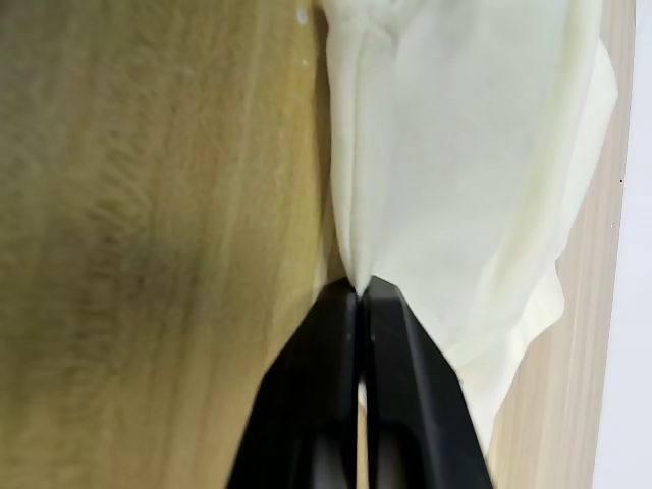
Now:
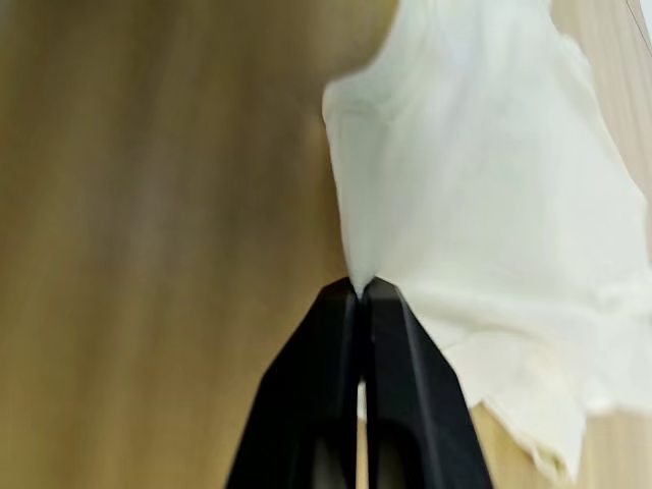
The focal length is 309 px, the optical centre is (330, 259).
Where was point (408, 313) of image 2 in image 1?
on the gripper
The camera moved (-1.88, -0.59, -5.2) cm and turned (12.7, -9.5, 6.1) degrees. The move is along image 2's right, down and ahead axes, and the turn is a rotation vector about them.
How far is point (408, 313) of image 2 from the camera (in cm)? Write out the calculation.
Match in image 1: it moves with the camera, so can't triangulate
Depth ≈ 7.2 cm
